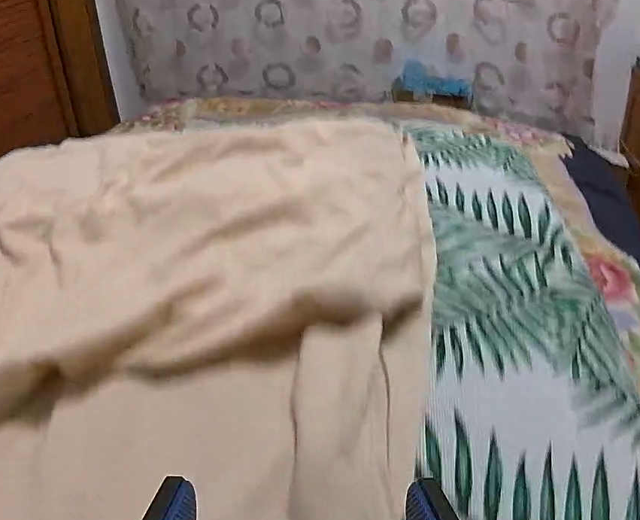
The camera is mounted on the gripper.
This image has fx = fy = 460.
(1) Please verify whether the lens is less than 3 inches from the leaf-print bed cover at x=523, y=384. Reply YES or NO.
Solution: NO.
(2) Please verify whether the lens is less than 40 inches from the spot at pixel x=398, y=113. Reply YES or NO.
Solution: NO.
(3) Please verify whether the lens is less than 10 inches from the beige T-shirt at x=124, y=323. Reply YES or NO.
Solution: YES.
(4) Please verify whether the lens is less than 13 inches from the spot at pixel x=286, y=516. Reply YES or NO.
Solution: YES.
(5) Please verify whether the lens is less than 20 inches from the spot at pixel x=368, y=198. Reply YES or NO.
Solution: YES.
(6) Please verify whether the lens is less than 30 inches from the spot at pixel x=515, y=74. Reply YES or NO.
Solution: NO.
(7) Which sits closer to the camera, the spot at pixel x=245, y=439 or the spot at pixel x=605, y=156, in this frame?
Solution: spot at pixel x=245, y=439
